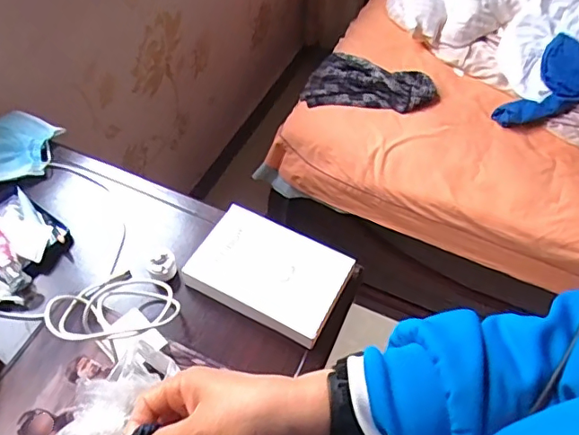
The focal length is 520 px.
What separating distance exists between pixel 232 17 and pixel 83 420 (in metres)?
1.271

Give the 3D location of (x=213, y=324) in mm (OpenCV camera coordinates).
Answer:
(-89, 125, 609)

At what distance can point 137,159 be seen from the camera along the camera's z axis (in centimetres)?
121.3

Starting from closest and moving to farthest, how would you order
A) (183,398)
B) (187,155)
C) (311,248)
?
(183,398) < (311,248) < (187,155)

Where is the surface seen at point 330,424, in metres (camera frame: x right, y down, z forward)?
(0.025, 0.127, 0.323)

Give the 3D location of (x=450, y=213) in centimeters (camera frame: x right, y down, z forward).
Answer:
(33.7, -0.9, 109.7)

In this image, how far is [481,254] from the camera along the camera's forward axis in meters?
1.142

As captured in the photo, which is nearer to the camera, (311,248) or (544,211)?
(311,248)

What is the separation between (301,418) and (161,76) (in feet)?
3.337

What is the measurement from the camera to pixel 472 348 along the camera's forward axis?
0.326m

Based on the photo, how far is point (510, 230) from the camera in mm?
1059

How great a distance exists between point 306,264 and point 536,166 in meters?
0.753

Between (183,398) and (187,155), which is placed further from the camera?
(187,155)

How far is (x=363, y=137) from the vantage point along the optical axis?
1151 mm

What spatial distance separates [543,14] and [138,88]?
0.915 m

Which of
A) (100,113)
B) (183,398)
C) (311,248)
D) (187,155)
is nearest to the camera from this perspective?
(183,398)

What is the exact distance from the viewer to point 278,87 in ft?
5.842

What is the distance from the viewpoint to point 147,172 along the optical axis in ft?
4.202

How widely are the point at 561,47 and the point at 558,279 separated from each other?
1.664 ft

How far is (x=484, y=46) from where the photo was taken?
4.216 ft

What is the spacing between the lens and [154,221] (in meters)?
0.676

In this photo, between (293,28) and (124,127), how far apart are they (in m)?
0.950
